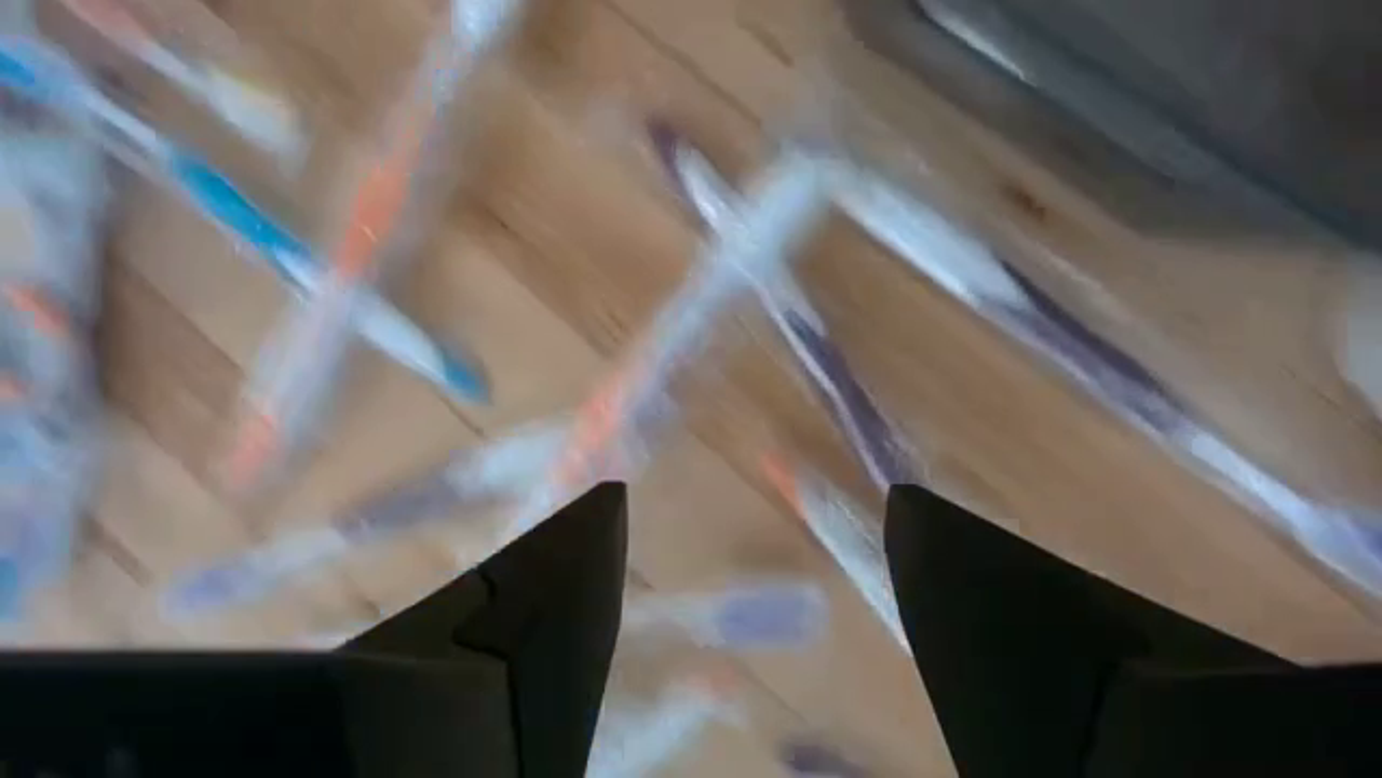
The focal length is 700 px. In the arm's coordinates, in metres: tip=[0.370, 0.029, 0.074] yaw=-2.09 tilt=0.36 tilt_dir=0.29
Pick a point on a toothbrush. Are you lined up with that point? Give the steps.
Toothbrush: pixel (39, 76)
Going straight down, the gripper lands at: (813, 425)
Gap right in the image ≈ -0.231 m
Gap up in the image ≈ 0.100 m
Image right, in the arm's axes = (cos(yaw), sin(yaw)) = (cos(-2.09), sin(-2.09)) = (-0.496, -0.868)
Image up, in the arm's axes = (-sin(yaw), cos(yaw)) = (0.868, -0.496)
Move = gap right × image right + gap up × image up = -0.231 × (-0.496, -0.868) + 0.100 × (0.868, -0.496) = (0.201, 0.151) m
New position = tip + move = (0.370, 0.029) + (0.201, 0.151) = (0.571, 0.180) m
Length of the move = √(0.201² + 0.151²) = 0.251 m
Lined up (within 0.02 m)? 0.251 ≥ 0.02, so no
